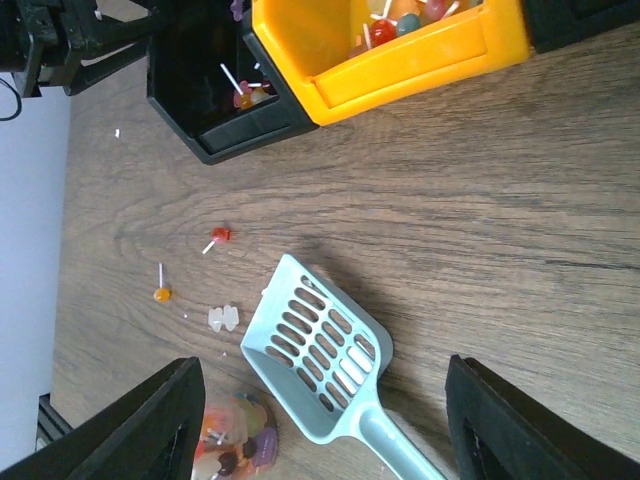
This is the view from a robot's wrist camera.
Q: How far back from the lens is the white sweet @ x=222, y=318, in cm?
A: 33.3
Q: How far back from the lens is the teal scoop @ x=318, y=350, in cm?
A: 27.3
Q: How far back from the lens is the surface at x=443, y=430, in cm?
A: 21.3
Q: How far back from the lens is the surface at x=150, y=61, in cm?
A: 28.3
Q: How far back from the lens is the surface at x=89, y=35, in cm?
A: 23.2
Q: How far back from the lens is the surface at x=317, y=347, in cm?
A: 27.2
